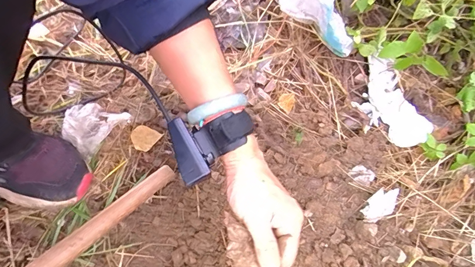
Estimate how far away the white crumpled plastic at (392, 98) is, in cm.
58.5
